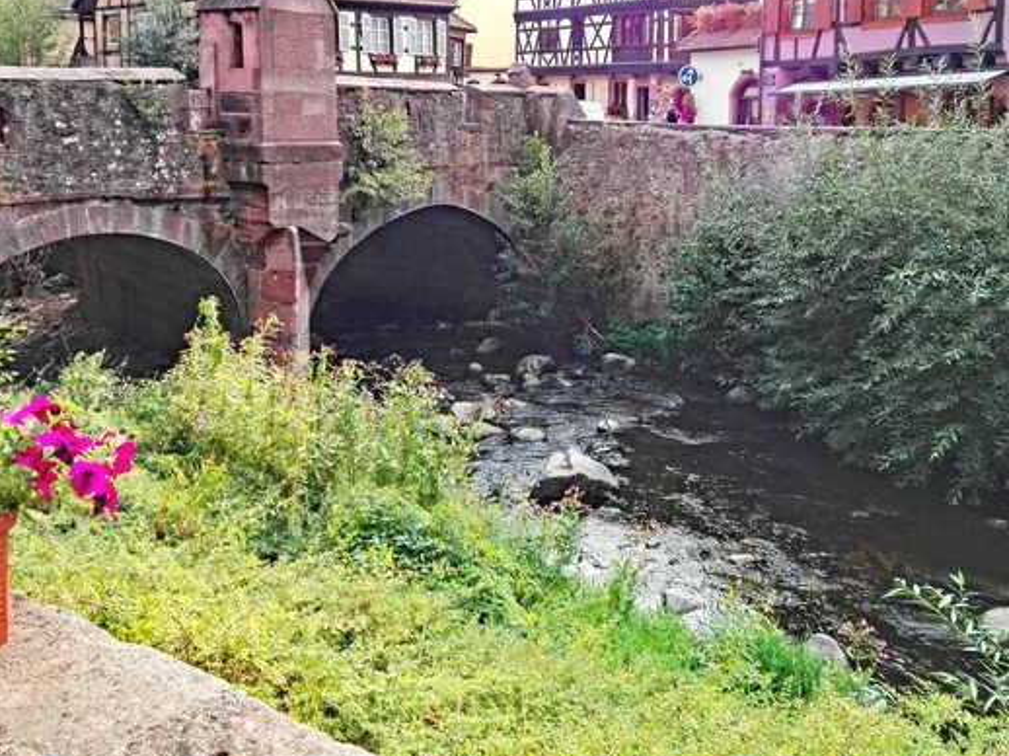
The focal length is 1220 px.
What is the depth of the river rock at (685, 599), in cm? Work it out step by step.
Opposite edges: (663, 601), (702, 601)
Actual size ≈ 30.4 cm
Size in the image = 702 - 663 = 39 px
Depth = focal length * actual size / size in the image = 1220 * 30.4 / 39 = 951.0 cm
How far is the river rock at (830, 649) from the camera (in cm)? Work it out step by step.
Opposite edges: (808, 637), (850, 666)
Actual size ≈ 35.8 cm
Size in the image = sqrt((850 - 808)^2 + (666 - 637)^2) = 51 px
Depth = focal length * actual size / size in the image = 1220 * 35.8 / 51 = 856.4 cm
